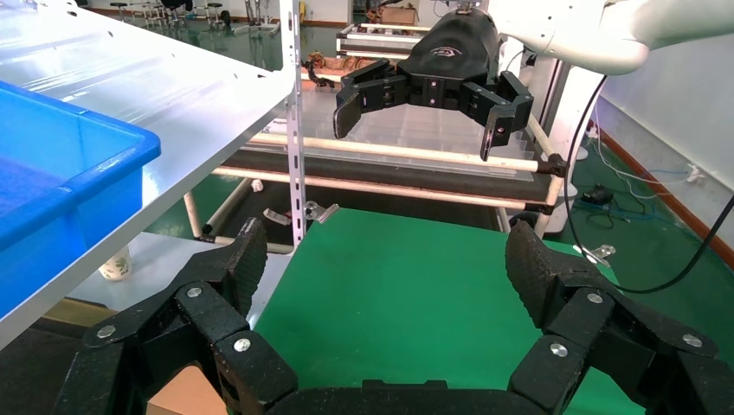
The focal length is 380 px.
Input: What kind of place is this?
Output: It looks like an indoor lab or workshop with a green floor.
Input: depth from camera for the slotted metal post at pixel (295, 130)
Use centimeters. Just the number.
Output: 65.0
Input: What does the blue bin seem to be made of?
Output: Smooth, shiny plastic
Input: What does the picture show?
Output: A black gripper's jaws reach over a green surface, with a second robot gripper ahead, a metal shelf holding a blue bin on the left, and pipe-framed racks behind.
